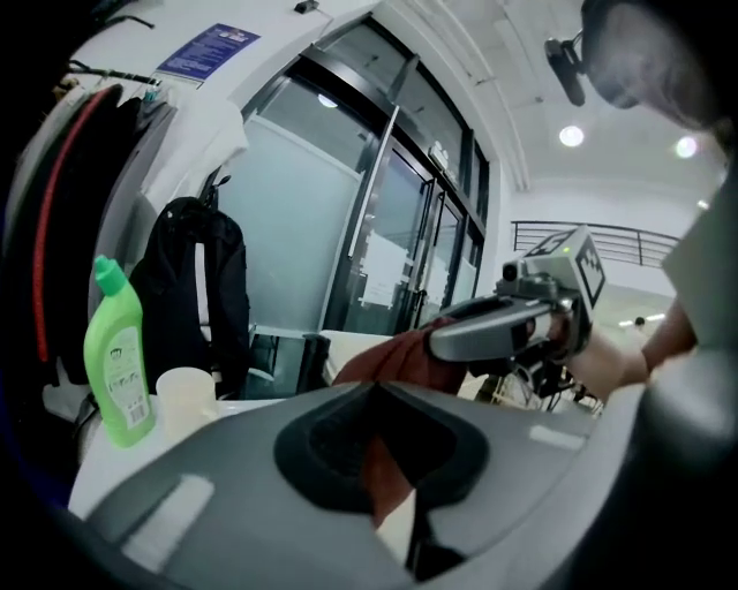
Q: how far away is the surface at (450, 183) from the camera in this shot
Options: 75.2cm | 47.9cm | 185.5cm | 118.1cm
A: 185.5cm
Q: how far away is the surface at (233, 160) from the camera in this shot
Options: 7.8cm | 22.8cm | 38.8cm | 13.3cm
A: 38.8cm
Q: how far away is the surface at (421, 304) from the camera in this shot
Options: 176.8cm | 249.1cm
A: 176.8cm
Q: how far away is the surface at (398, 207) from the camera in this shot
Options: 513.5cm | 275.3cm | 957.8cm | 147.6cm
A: 147.6cm
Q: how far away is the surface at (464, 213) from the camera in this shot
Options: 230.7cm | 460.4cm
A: 230.7cm
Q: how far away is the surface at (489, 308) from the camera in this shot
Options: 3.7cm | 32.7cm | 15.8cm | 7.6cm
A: 15.8cm
